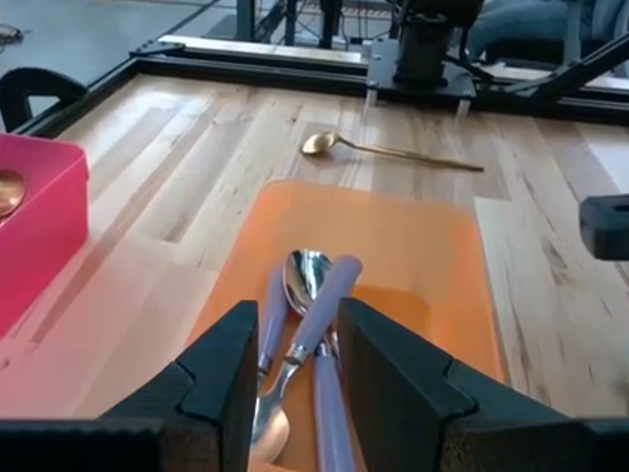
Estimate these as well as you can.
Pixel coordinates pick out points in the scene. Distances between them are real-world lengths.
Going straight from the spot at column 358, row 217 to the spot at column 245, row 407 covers 0.241 m.
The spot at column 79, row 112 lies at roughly 0.501 m from the camera.
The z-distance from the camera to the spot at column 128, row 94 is 0.569 m.
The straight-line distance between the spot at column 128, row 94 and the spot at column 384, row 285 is 0.420 m.
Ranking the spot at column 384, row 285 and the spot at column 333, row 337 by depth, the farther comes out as the spot at column 384, row 285.
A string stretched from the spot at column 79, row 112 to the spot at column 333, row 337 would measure 0.400 m.
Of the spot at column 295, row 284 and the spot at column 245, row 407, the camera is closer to the spot at column 245, row 407.
